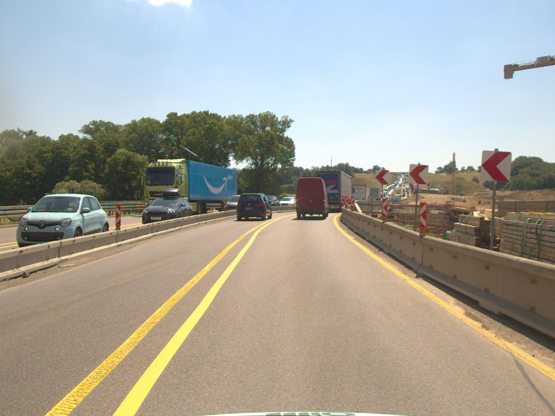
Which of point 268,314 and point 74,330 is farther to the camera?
point 268,314

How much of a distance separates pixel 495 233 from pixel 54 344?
1799cm

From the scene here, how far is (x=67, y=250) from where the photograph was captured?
13.0m

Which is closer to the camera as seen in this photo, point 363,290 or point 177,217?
point 363,290

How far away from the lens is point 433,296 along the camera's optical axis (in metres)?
9.51

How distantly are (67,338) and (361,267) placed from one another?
808 cm

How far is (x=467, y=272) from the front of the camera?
9510 millimetres

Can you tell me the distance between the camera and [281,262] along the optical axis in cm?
1375

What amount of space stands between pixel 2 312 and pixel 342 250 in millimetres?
10877

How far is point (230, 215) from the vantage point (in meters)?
38.3

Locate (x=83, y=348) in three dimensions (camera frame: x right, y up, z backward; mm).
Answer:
(-2002, -1375, -5783)

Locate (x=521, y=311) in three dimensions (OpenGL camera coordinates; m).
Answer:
(3.17, -1.29, -7.28)

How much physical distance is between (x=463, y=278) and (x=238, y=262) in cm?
563

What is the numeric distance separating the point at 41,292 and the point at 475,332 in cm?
668

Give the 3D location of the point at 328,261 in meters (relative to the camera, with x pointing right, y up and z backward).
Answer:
(1.27, -1.28, -14.03)

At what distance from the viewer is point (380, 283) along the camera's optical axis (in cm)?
1073

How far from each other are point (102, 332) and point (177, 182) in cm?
3426

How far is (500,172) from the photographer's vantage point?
31.8ft

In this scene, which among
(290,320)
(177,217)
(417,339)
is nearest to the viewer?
(417,339)

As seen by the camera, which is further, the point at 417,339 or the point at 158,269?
the point at 158,269

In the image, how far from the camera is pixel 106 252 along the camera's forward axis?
15.1 metres

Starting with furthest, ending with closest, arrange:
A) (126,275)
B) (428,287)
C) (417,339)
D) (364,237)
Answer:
(364,237) → (126,275) → (428,287) → (417,339)

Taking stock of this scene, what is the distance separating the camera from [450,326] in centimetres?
732
